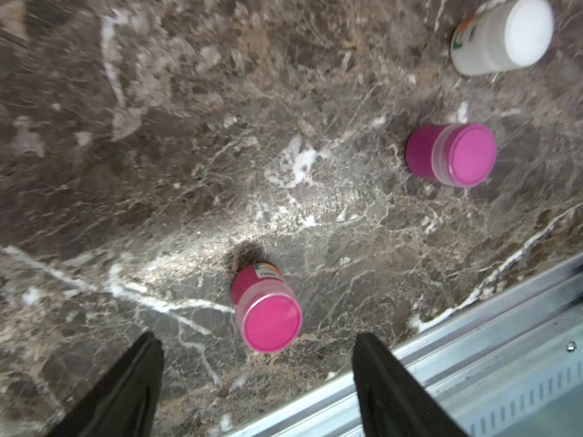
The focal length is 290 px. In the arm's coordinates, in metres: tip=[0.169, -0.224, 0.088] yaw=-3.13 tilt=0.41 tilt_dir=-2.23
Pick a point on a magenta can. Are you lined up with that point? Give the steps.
Magenta can: pixel (268, 311)
Going straight down, the gripper lands at: (223, 256)
Error right in the picture ~ 0.018 m
Error up in the picture ~ -0.016 m
Picture right, in the arm's axes = (cos(yaw), sin(yaw)) = (cos(-3.13), sin(-3.13)) = (-1.000, -0.012)
Picture up, in the arm's axes = (-sin(yaw), cos(yaw)) = (0.012, -1.000)
Move = error right * picture right + error up * picture up = 0.018 * (-1.000, -0.012) + (-0.016) * (0.012, -1.000) = (-0.018, 0.016) m
New position = tip + move = (0.169, -0.224) + (-0.018, 0.016) = (0.151, -0.208) m
Length of the move = sqrt((-0.018)**2 + 0.016**2) = 0.024 m
Lined up (within 0.02 m)? 0.024 >= 0.02, so no
